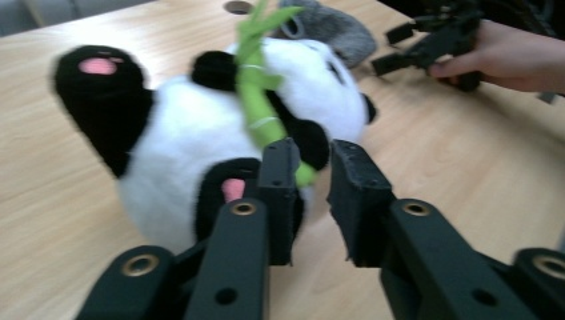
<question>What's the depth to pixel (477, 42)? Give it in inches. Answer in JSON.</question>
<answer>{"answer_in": 13.7}</answer>
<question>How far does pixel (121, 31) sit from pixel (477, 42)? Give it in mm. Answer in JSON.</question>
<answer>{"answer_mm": 466}</answer>
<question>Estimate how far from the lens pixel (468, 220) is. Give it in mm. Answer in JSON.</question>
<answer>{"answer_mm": 276}</answer>
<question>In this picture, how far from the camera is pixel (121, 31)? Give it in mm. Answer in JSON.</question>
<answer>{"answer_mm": 400}</answer>
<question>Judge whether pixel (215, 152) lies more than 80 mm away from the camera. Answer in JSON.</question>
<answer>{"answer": true}</answer>
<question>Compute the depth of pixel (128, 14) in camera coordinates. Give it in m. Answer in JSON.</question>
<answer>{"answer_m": 0.429}</answer>
